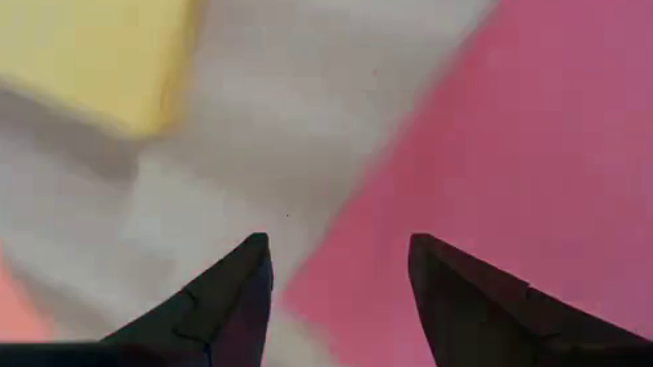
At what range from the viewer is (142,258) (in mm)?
198

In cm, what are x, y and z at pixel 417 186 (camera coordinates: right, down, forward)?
(3.4, 0.1, 16.2)

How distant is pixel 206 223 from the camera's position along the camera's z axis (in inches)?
7.35

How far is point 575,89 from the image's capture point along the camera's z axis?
0.470ft

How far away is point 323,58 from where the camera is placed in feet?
0.534

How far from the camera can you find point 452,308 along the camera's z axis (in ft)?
0.272

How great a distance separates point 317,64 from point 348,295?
0.307 feet

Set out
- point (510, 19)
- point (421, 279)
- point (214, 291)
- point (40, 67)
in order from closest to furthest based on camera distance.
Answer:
point (214, 291) < point (421, 279) < point (510, 19) < point (40, 67)

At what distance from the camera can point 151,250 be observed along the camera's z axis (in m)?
0.196

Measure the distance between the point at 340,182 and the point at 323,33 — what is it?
0.188 ft

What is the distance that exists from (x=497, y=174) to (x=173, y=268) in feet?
0.473

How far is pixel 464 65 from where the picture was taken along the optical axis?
15.1 cm

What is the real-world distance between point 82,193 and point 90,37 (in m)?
0.073

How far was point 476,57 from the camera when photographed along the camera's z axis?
0.150 m

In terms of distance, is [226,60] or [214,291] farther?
[226,60]

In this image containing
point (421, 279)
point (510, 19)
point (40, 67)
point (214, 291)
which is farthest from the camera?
point (40, 67)

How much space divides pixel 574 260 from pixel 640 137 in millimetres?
46

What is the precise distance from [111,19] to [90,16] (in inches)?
0.44

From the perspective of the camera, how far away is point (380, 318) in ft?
0.576

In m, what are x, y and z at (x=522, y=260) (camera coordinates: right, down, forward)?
(0.071, 0.028, 0.157)

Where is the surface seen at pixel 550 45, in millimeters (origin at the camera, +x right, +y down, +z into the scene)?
(74, -45, 143)

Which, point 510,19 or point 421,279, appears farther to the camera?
point 510,19

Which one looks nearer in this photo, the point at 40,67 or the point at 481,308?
the point at 481,308
